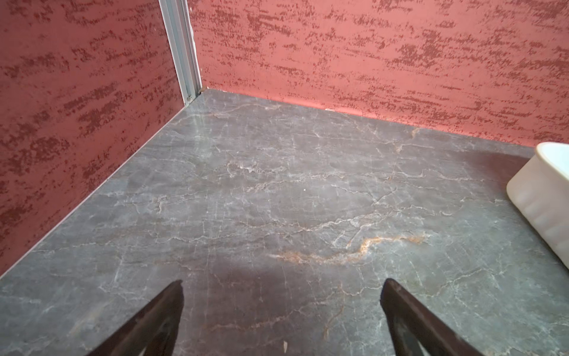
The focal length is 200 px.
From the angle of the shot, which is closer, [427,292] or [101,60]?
[427,292]

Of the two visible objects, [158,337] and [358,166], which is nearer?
[158,337]

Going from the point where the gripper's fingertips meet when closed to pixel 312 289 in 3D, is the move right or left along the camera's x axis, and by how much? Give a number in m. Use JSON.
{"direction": "right", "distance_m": 0.028}

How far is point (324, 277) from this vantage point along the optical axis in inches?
7.33

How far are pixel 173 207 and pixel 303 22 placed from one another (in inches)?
13.58

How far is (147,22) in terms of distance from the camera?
32.5 cm

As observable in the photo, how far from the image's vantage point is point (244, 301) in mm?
168

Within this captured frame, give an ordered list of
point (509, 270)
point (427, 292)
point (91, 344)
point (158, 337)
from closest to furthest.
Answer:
point (158, 337), point (91, 344), point (427, 292), point (509, 270)

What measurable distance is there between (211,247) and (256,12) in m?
0.368

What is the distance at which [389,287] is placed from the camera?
0.289 feet

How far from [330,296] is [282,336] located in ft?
0.166

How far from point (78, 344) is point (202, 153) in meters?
0.206

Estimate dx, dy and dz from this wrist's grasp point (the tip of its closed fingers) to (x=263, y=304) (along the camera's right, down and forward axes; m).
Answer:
(-0.015, 0.049, 0.073)

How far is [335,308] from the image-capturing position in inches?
6.67

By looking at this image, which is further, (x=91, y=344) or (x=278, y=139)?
(x=278, y=139)

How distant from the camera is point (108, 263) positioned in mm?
178

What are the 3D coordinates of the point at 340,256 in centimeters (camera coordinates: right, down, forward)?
(5.9, 7.5, 20.1)

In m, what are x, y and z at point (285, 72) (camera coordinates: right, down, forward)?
(0.006, -0.197, 0.408)

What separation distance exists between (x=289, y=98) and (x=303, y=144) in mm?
168

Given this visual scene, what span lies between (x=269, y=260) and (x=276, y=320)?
0.153 ft

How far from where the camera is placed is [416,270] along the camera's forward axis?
19.8cm

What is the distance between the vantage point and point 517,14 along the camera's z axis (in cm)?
29.1

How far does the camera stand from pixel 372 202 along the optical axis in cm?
25.3

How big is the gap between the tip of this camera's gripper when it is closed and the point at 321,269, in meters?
0.109

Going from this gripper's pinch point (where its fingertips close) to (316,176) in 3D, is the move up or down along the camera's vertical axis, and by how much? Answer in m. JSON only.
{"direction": "up", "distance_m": 0.051}

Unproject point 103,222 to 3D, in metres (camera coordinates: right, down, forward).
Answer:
(-0.182, 0.044, 0.203)

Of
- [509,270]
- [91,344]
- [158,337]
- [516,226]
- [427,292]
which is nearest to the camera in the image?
[158,337]
